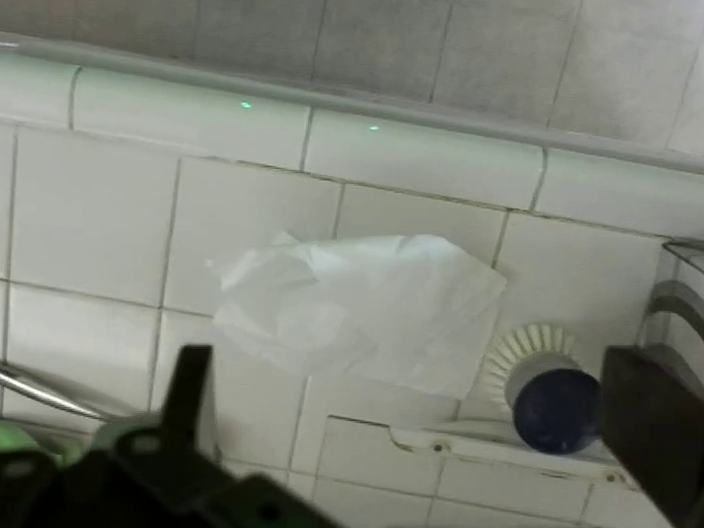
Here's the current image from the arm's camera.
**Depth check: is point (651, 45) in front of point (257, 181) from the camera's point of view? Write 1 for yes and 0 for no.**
0

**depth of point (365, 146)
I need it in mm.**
Around 485 mm

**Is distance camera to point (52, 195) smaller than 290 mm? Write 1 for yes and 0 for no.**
0

